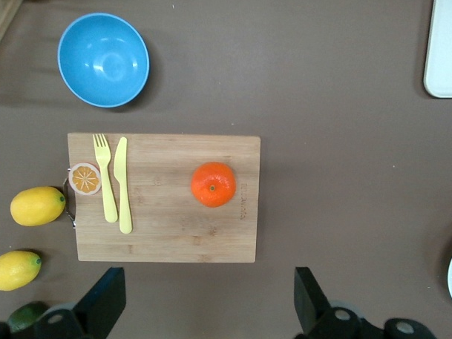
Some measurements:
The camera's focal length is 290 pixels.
Query: Align with the cutting board at (x=176, y=228): left or right?
Result: Left
Query: how far forward along the tool axis is the cutting board at (x=176, y=228) relative to the finger tips
(in centimetres)
Result: Approximately 35.5 centimeters
Query: How far in the gripper's pointing direction does the orange at (x=214, y=183) lie beyond the fingertips? (in centimetres)
Result: Approximately 28.8 centimeters
